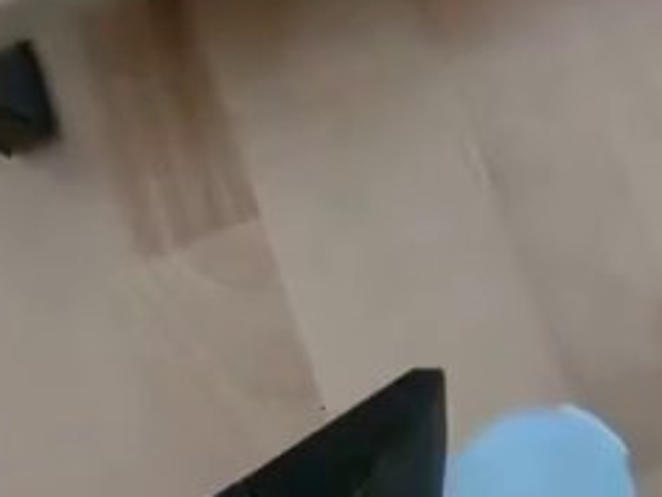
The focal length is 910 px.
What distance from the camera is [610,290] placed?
0.17m

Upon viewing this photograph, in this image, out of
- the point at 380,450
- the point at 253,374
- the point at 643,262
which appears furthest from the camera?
the point at 253,374

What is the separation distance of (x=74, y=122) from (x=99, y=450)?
0.07m

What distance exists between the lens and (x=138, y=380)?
0.20 metres

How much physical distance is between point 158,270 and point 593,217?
92mm

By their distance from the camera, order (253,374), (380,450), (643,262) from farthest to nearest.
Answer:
(253,374)
(643,262)
(380,450)

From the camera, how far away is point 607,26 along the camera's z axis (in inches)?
7.24

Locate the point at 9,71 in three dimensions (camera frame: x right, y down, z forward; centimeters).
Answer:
(-6.7, -3.8, 21.8)

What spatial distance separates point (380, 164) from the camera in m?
0.19

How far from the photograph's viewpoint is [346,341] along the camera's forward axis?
0.623ft

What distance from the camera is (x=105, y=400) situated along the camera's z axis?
0.20 m

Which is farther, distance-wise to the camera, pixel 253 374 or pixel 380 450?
pixel 253 374

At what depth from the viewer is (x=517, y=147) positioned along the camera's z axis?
18.6cm

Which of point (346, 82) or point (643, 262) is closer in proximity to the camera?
point (643, 262)

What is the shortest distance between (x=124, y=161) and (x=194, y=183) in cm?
1.7

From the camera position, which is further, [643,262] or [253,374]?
[253,374]

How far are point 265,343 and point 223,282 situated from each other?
16 mm

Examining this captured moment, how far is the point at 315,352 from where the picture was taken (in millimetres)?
191

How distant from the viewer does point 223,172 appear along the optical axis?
0.668 ft

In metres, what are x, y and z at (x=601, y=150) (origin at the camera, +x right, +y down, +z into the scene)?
(0.056, -0.020, 0.180)

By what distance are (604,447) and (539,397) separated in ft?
0.21

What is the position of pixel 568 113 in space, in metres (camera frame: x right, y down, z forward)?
(0.049, -0.028, 0.184)
